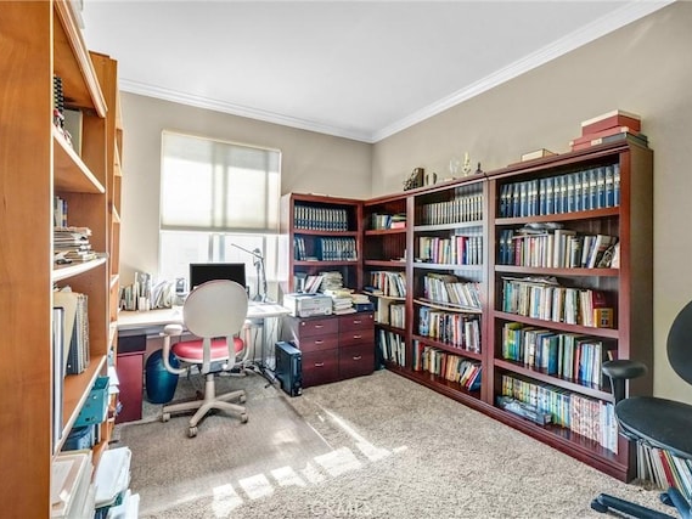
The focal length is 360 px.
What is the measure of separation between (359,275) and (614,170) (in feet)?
8.05

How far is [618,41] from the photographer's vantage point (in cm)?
219

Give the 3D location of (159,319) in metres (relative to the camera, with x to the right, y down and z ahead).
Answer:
(-1.38, 0.44, 2.69)

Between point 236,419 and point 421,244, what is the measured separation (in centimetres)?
213

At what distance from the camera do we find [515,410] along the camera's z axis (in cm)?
243

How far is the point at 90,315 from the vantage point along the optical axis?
4.93 ft

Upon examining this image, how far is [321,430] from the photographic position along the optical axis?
2.39 meters

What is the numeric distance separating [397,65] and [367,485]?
284 centimetres

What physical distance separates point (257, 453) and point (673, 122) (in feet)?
9.91

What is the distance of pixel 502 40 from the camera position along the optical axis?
2432 mm

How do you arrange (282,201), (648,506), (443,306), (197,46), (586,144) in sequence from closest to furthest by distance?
1. (648,506)
2. (586,144)
3. (197,46)
4. (443,306)
5. (282,201)

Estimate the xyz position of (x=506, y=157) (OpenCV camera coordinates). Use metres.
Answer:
(1.31, -0.83, 2.88)

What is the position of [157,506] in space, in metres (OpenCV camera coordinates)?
(-0.87, 1.15, 1.68)

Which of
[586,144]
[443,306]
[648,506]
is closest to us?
[648,506]

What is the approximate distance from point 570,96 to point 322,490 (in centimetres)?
290

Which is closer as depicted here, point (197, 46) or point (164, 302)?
point (197, 46)

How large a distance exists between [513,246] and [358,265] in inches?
68.0

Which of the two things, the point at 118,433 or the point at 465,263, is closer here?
the point at 118,433

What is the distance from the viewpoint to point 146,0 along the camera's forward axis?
83.3 inches

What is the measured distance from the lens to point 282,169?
386 centimetres

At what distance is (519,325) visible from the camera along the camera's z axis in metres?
2.61

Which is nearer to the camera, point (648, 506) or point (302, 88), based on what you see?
point (648, 506)

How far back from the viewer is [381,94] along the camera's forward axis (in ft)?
10.8
